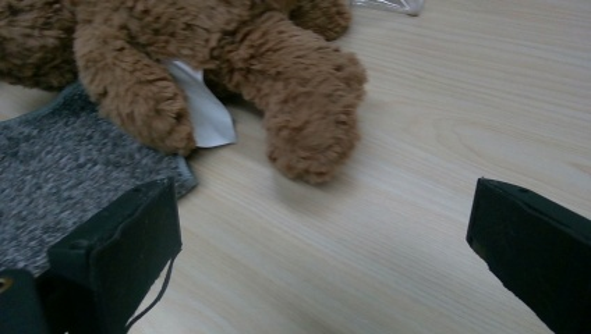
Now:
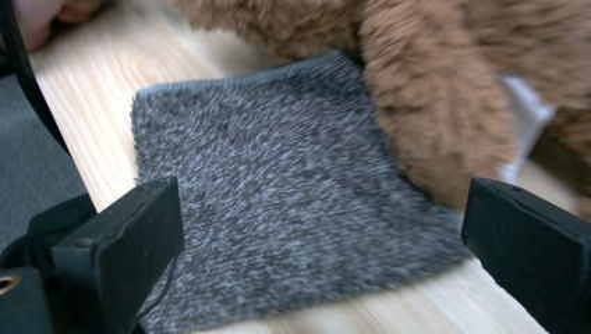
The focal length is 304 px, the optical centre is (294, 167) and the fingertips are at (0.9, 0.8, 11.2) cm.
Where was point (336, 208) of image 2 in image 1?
[100, 181]
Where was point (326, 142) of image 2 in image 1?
[97, 141]
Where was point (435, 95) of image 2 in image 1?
[105, 82]
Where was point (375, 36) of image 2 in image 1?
[77, 57]
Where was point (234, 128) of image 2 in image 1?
[23, 152]
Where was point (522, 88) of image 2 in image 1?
[182, 65]
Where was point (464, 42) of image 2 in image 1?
[119, 47]
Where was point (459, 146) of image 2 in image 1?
[127, 109]
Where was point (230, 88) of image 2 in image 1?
[16, 124]
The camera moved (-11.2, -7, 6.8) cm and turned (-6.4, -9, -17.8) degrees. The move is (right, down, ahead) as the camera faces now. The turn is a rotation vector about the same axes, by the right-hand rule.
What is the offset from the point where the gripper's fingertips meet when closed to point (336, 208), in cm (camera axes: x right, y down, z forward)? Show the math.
Match in image 1: (100, 181)
Lens distortion: small
Without the rotation = (100, 181) rotated by (6.4, 9, 17.8) degrees = (169, 99)
Parallax in x = 169 - 336 = -167 px
Pixels from centre = 169 - 294 = -125 px
Depth = (focal length * move right - pixels from centre * move ahead) / parallax = (304 * (-11.2) - (-125) * 6.8) / (-167) = (-3404.8 - (-850)) / (-167) = -2554.8 / (-167) = 15.3 cm
Right of the camera = (x - centre x) * depth / focal length = (336 - 294) * 15.3 / 304 = 2.1 cm
Down from the camera = (y - centre y) * depth / focal length = (208 - 167) * 15.3 / 304 = 2.1 cm
From the fingertips = (right, down, depth) - fingertips = (2.1, 2.1, 15.3) - (0.9, 0.8, 11.2) = (1.2, 1.3, 4.1) cm
Between the fingers? no
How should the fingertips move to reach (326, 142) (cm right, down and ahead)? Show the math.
Match in image 1: (97, 141)
Lens distortion: small
Without the rotation = (97, 141) rotated by (6.4, 9, 17.8) degrees = (175, 61)
Parallax in x = 175 - 326 = -151 px
Pixels from centre = 175 - 294 = -119 px
Depth = (focal length * move right - pixels from centre * move ahead) / parallax = (304 * (-11.2) - (-119) * 6.8) / (-151) = (-3404.8 - (-809.2)) / (-151) = -2595.6 / (-151) = 17.2 cm
Right of the camera = (x - centre x) * depth / focal length = (326 - 294) * 17.2 / 304 = 1.8 cm
Down from the camera = (y - centre y) * depth / focal length = (142 - 167) * 17.2 / 304 = -1.4 cm
From the fingertips = (right, down, depth) - fingertips = (1.8, -1.4, 17.2) - (0.9, 0.8, 11.2) = (0.9, -2.2, 6.0) cm
Between the fingers? no
